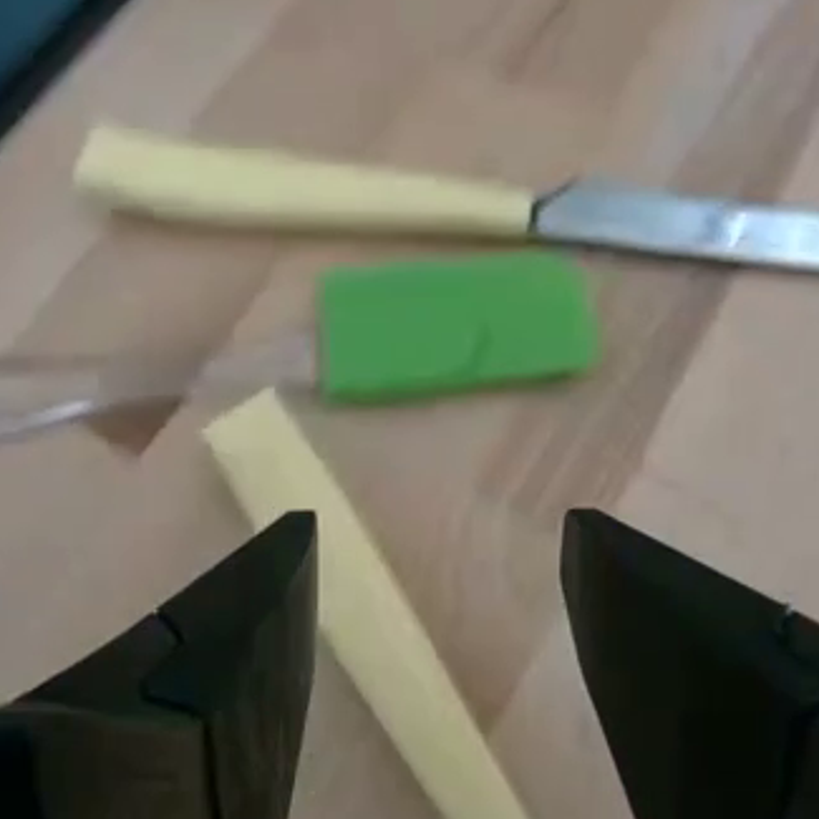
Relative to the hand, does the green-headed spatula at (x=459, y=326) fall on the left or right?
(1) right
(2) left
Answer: 1
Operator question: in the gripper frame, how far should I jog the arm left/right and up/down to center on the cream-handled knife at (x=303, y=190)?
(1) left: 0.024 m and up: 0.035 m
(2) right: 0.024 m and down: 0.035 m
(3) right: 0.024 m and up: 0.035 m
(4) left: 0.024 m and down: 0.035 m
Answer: 1
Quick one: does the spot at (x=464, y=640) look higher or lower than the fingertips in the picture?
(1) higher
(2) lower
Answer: 2
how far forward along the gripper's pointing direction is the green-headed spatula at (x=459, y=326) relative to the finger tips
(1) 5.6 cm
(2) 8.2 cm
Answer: 2
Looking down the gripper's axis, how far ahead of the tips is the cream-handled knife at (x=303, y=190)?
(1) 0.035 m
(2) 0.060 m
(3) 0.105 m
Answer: 3
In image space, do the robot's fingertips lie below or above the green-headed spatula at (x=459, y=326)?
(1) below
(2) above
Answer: 1
